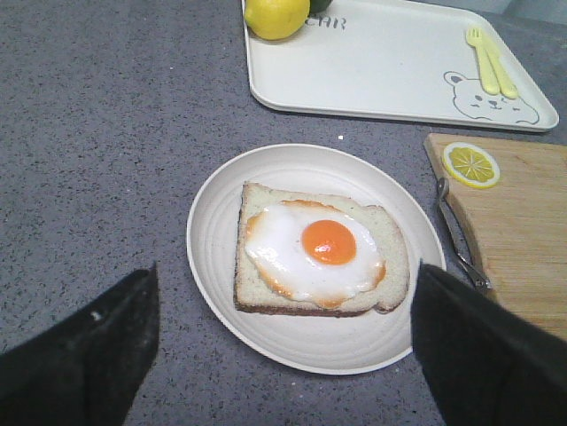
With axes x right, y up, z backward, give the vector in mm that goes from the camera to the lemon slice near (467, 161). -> (179, 31, -428)
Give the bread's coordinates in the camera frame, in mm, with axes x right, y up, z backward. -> (-20, -70, -295)
